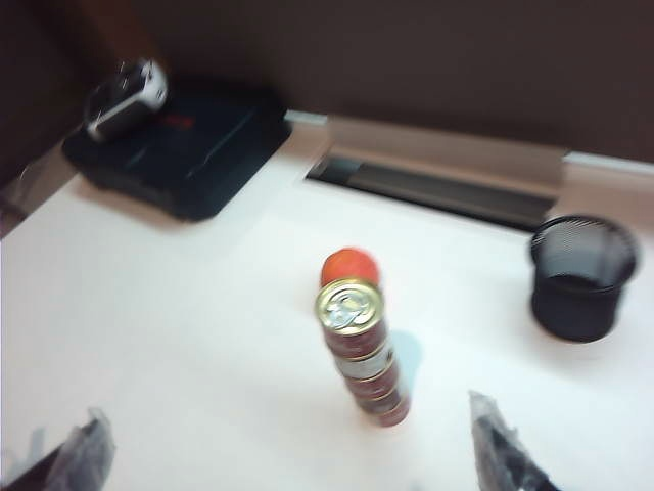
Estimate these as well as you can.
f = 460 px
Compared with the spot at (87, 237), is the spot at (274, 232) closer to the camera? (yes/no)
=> yes
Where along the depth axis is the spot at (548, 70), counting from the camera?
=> about 535 millimeters
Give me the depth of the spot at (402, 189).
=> about 686 millimeters
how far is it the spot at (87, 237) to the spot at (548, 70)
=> about 761 millimeters
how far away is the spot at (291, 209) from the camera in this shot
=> about 725 millimeters
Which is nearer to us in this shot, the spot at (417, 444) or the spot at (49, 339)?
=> the spot at (417, 444)
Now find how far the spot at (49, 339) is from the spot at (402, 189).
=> about 561 millimeters
